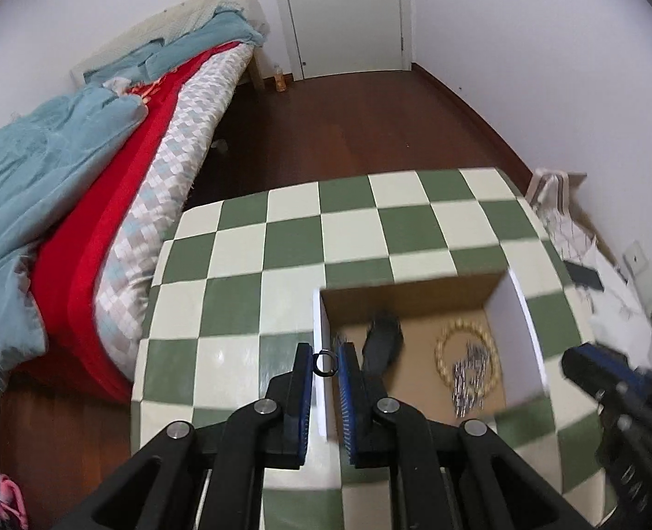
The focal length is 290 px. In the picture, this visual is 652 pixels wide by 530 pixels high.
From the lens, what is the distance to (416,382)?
24.2cm

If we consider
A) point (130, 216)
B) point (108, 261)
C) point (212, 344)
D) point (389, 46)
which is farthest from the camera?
point (389, 46)

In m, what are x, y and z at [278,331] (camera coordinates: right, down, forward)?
(-0.050, 0.070, 0.290)

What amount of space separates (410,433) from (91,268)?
0.462 metres

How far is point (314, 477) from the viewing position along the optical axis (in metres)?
0.203

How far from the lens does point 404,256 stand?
32.4 centimetres

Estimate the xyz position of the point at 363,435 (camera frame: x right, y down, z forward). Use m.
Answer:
(0.010, 0.044, 0.064)

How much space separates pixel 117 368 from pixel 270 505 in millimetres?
314

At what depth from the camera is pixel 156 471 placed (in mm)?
44

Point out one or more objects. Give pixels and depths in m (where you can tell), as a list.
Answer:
- white panelled door (344, 13)
- green-and-cream checkered table (237, 258): 0.353 m

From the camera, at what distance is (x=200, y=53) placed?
1143 mm

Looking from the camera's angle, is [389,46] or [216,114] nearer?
[216,114]

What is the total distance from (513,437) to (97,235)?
2.069 ft

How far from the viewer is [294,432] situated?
0.065 metres

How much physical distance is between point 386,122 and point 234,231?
1262 millimetres

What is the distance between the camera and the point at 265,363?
0.272 metres

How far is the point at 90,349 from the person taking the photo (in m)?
0.306

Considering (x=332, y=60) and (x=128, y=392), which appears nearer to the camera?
(x=128, y=392)
